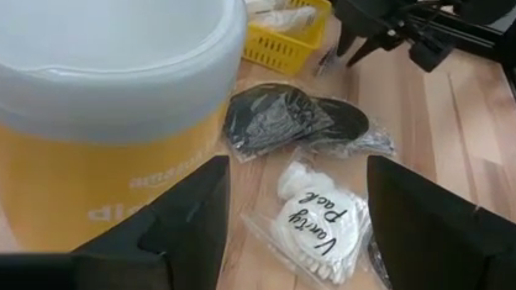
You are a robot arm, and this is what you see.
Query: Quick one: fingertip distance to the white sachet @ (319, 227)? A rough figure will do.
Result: 22 cm.
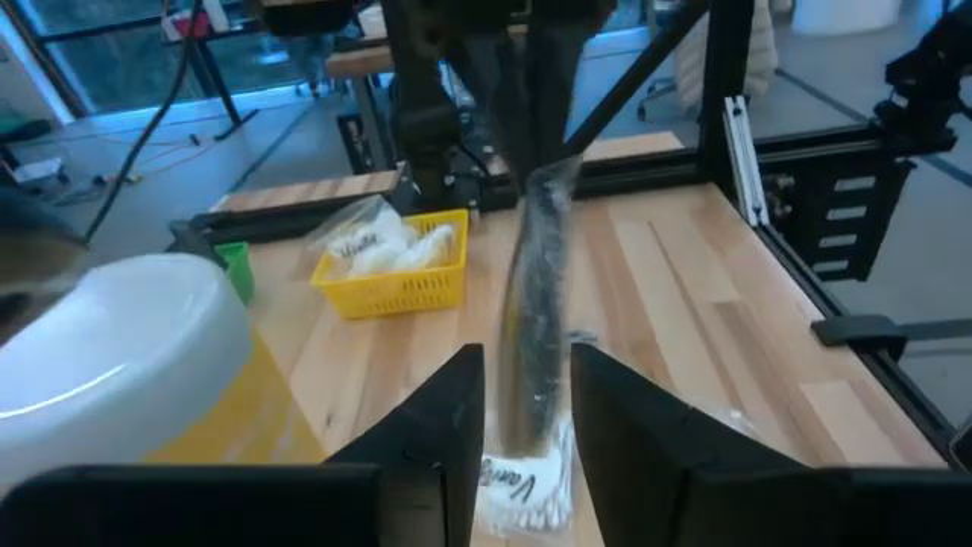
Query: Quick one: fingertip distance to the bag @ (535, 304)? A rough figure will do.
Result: 3 cm.
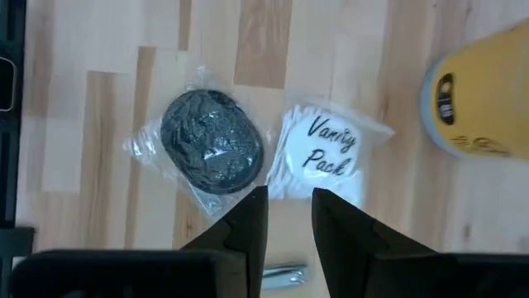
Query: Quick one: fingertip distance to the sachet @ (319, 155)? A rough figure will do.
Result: 12 cm.
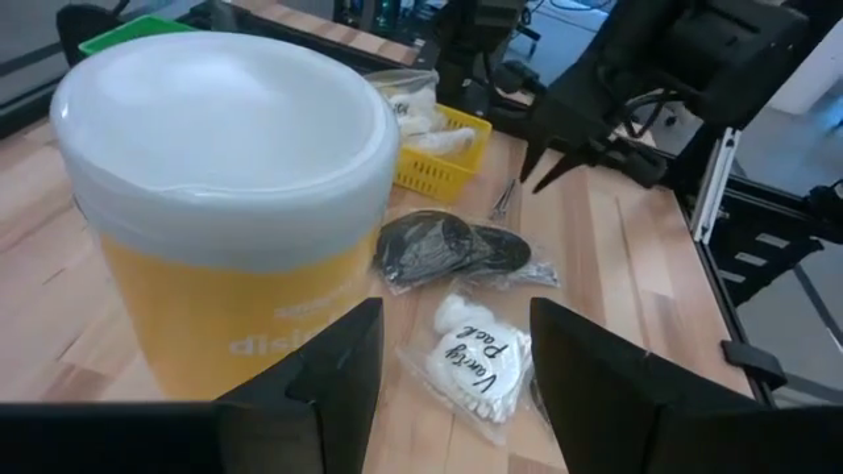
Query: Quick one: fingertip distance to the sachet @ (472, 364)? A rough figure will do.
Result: 21 cm.
